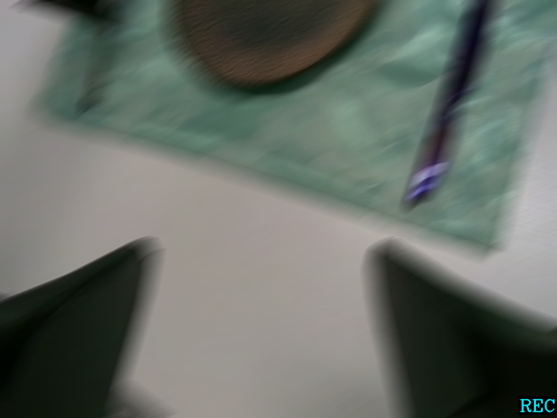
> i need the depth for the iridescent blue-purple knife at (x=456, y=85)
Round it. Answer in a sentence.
In this image, the depth of the iridescent blue-purple knife at (x=456, y=85) is roughly 0.34m.
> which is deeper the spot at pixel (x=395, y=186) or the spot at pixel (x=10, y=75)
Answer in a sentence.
Out of the spot at pixel (x=395, y=186) and the spot at pixel (x=10, y=75), the one further from the camera is the spot at pixel (x=10, y=75).
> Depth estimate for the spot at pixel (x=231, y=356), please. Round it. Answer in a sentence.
The estimated depth of the spot at pixel (x=231, y=356) from the camera is 0.39m.
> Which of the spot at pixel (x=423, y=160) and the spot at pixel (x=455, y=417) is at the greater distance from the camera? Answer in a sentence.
Ranking the spot at pixel (x=423, y=160) and the spot at pixel (x=455, y=417) by depth, the farther comes out as the spot at pixel (x=423, y=160).
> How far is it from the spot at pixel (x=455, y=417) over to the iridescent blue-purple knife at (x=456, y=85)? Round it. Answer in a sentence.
In the real scene, the spot at pixel (x=455, y=417) and the iridescent blue-purple knife at (x=456, y=85) are separated by 0.32m, point to point.
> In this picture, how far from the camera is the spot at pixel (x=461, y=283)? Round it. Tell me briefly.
The spot at pixel (x=461, y=283) is at a depth of 0.32m.
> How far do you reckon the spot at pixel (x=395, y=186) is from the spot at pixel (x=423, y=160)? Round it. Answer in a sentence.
As the crow flies, the spot at pixel (x=395, y=186) to the spot at pixel (x=423, y=160) is 0.03m.
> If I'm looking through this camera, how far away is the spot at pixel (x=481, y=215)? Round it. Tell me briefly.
The spot at pixel (x=481, y=215) is at a depth of 0.32m.
